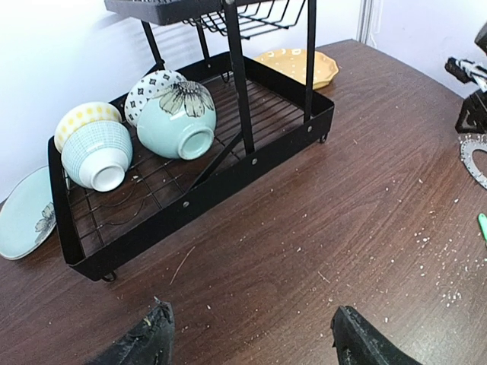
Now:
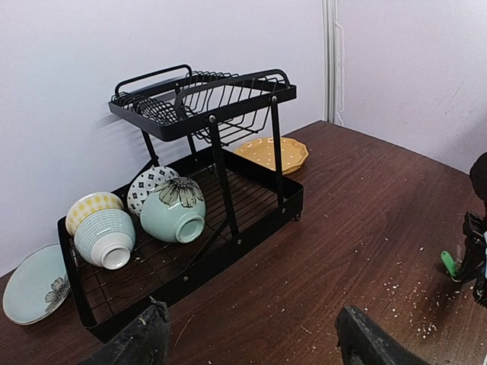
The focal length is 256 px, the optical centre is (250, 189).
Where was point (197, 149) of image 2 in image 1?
[211, 54]
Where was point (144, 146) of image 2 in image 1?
[149, 50]
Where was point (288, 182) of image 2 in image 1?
[317, 97]
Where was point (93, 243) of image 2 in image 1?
[82, 162]
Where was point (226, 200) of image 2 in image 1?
[242, 108]
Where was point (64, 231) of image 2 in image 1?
[54, 150]
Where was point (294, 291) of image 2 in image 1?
[314, 227]
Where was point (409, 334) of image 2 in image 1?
[434, 299]
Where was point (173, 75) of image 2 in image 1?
out of view
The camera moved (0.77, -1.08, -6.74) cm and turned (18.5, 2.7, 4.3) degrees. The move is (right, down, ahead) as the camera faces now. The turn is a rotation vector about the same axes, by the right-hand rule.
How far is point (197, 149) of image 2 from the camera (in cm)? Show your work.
Same point in image 1: (211, 54)
Lens distortion: too large to triangulate
Estimated depth ≈ 62.4 cm
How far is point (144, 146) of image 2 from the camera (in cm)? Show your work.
Same point in image 1: (149, 50)
Lens distortion: too large to triangulate
Estimated depth ≈ 53.5 cm
